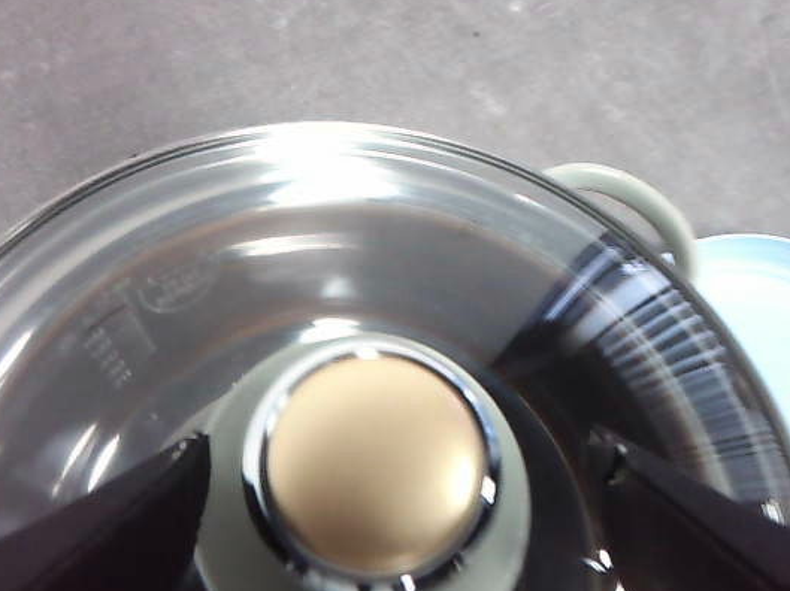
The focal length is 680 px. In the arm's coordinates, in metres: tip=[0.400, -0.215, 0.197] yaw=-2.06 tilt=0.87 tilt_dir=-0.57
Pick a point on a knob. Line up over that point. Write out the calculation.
Knob: pixel (365, 500)
Going straight down, the gripper lands at: (397, 451)
Gap right in the image ≈ -0.007 m
Gap up in the image ≈ -0.013 m
Image right, in the arm's axes = (cos(yaw), sin(yaw)) = (cos(-2.06), sin(-2.06)) = (-0.470, -0.883)
Image up, in the arm's axes = (-sin(yaw), cos(yaw)) = (0.883, -0.470)
Move = gap right × image right + gap up × image up = -0.007 × (-0.470, -0.883) + (-0.013) × (0.883, -0.470) = (-0.008, 0.012) m
Target = tip + move = (0.400, -0.215) + (-0.008, 0.012) = (0.392, -0.203) m
Distance to move = √((-0.008)² + 0.012²) = 0.014 m
Lined up before the move (within 0.02 m)? 0.014 < 0.02, so yes
